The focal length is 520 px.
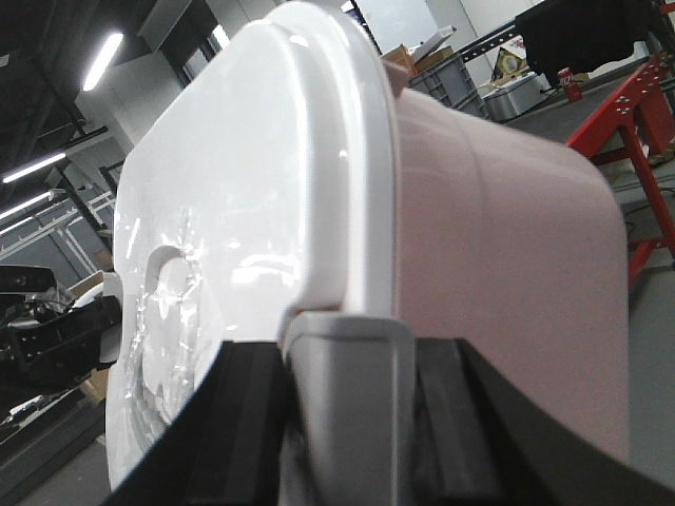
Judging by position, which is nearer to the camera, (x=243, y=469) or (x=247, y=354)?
(x=243, y=469)

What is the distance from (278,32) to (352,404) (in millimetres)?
114

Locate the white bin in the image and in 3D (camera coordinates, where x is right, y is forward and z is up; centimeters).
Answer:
[506,274], at (5.3, 16.4, -1.2)

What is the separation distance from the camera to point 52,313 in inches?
15.29

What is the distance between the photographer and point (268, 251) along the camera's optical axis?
14.3 centimetres

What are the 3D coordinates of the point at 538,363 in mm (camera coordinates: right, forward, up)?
(68, 178, -43)

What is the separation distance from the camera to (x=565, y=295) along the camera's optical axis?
187 millimetres

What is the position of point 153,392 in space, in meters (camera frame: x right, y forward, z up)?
(-0.078, 0.222, -0.066)

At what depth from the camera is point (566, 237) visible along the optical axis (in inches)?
7.41

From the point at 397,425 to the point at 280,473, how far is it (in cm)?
2.2

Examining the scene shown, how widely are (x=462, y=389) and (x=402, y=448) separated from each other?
0.051 feet

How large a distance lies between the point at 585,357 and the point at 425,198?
0.104 meters

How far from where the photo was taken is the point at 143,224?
245 millimetres

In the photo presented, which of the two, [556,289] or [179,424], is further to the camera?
[556,289]

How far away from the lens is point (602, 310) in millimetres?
205

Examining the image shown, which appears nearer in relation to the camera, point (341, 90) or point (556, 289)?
point (341, 90)

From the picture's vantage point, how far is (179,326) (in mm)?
199

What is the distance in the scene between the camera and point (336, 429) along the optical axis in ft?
0.321
